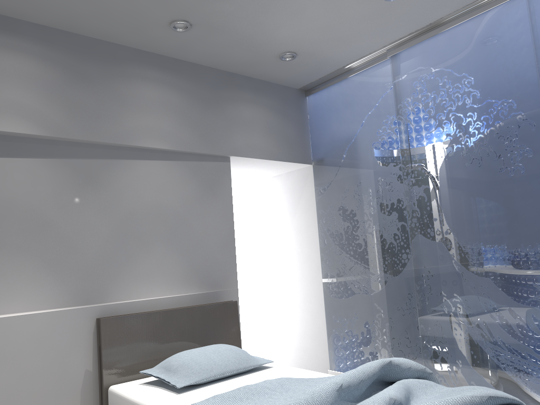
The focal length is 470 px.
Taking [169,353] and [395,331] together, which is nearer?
[169,353]

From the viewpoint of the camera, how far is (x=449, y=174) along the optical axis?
133 inches

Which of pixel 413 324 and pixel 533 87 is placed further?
pixel 413 324

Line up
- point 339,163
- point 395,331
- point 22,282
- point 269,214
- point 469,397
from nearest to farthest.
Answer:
point 469,397
point 22,282
point 395,331
point 339,163
point 269,214

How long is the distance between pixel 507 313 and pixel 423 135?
4.54 feet

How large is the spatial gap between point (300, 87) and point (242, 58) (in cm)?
90

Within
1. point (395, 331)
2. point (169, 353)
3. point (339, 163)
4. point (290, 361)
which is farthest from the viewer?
point (290, 361)

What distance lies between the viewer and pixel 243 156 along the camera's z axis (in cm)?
402

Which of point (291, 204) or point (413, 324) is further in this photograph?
point (291, 204)

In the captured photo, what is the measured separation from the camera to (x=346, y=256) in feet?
13.6

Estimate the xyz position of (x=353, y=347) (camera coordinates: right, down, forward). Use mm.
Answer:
(724, 1262, 4076)

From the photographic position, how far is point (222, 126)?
3.92 m

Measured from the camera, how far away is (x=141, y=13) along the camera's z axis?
3030mm

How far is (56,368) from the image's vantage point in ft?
9.06

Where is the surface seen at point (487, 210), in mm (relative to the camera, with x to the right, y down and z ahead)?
(1460, 51, 3146)

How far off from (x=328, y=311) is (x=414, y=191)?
4.67ft

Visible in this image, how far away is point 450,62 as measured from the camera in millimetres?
3378

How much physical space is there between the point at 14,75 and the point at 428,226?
3002 millimetres

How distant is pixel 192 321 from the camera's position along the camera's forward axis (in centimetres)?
329

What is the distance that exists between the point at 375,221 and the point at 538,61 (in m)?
1.65

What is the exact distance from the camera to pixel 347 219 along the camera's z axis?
4.16 metres

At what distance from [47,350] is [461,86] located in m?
3.20

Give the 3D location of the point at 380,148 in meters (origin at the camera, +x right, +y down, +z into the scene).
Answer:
(0.92, -0.45, 3.89)
